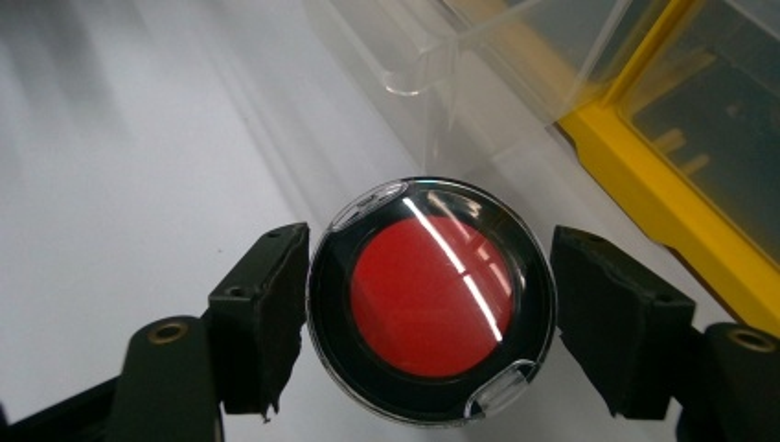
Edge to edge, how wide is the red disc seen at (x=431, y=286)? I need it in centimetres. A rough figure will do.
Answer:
3 centimetres
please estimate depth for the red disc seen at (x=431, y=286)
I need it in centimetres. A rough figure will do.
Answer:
8 centimetres
